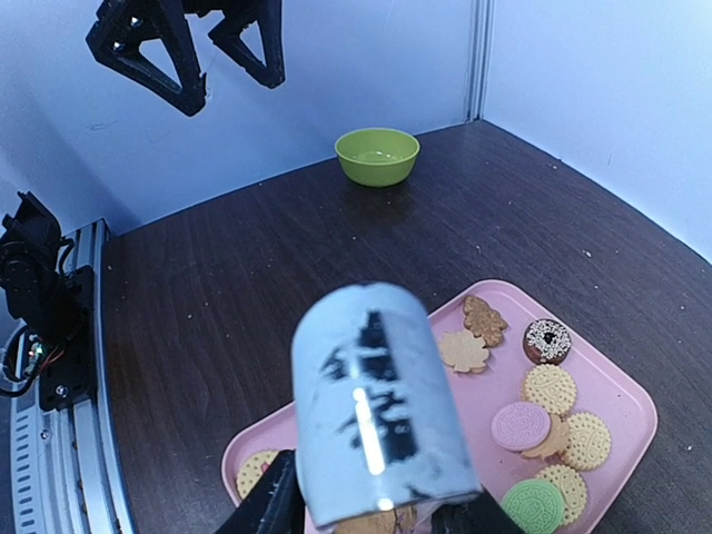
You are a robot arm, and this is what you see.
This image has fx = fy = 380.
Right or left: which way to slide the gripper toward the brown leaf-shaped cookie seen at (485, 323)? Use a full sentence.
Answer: From the hand's current position, the brown leaf-shaped cookie seen at (485, 323) is to the right.
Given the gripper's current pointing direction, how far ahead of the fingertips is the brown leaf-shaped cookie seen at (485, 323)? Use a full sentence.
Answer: To be level with the brown leaf-shaped cookie seen at (485, 323), the gripper must still advance 209 mm.
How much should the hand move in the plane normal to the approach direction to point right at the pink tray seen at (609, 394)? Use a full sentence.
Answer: The gripper should go 212 mm to the right and 122 mm down.
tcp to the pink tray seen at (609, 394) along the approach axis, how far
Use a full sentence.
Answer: In the pointing direction, the distance still to close between the jaws and the pink tray seen at (609, 394) is 136 mm.
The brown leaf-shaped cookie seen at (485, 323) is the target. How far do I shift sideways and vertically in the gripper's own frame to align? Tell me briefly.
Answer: Move 107 mm to the right and 88 mm down.
